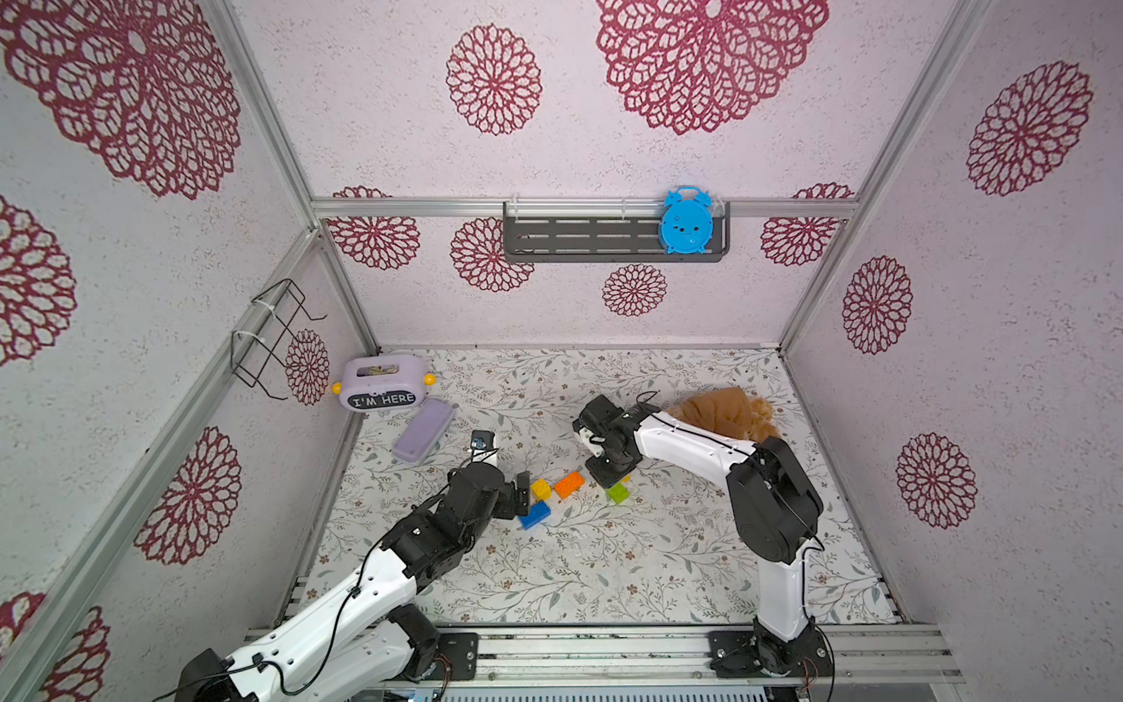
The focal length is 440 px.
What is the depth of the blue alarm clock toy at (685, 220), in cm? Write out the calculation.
Endpoints: (658, 220), (712, 220)
Real size ~ 11.0 cm
Apparent size = 712 - 658 = 54 px
Distance from the camera = focal length * real size / apparent size = 440 * 11.0 / 54 = 89.6 cm
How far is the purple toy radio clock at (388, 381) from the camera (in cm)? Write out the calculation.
Endpoints: (340, 381), (436, 381)
Real size ~ 23.0 cm
Apparent size = 436 - 340 = 96 px
Distance from the camera = focal length * real size / apparent size = 440 * 23.0 / 96 = 105.4 cm
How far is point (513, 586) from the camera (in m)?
0.836
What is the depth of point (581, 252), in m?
0.953
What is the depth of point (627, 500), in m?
0.947
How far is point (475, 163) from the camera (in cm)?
89.1
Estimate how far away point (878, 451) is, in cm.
93.4
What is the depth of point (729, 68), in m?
0.768
